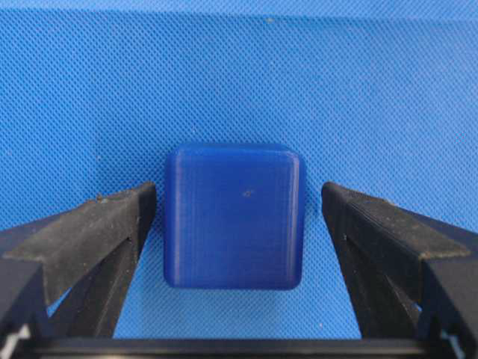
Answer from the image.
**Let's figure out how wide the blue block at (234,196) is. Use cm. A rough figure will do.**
4 cm

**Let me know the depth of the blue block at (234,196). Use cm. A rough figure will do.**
13 cm

